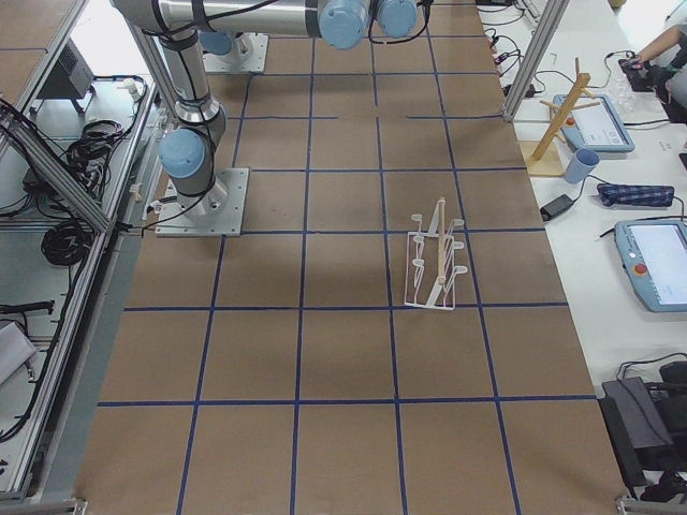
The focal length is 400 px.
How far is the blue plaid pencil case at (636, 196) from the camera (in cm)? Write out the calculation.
Actual size ≈ 22.3 cm
Edges: (600, 195), (672, 197)
Size in the image = √((672 − 600)² + (197 − 195)²) = 72 px
Depth = focal length × actual size / size in the image = 400 × 22.3 / 72 = 123.9 cm
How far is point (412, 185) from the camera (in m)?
1.267
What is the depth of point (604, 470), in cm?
86.9
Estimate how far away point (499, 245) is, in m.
1.155
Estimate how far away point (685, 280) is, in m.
1.154
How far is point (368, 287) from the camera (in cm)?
109.3
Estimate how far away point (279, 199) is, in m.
1.247
